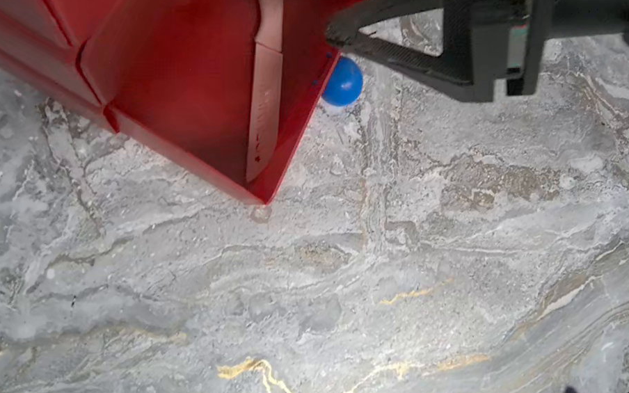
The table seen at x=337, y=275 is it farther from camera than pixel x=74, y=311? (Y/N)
Y
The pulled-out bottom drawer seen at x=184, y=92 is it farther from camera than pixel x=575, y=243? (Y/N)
N
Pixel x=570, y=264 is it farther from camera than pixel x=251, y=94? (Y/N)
Y
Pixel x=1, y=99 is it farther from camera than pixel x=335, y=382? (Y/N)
N
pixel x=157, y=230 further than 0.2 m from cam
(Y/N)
Y
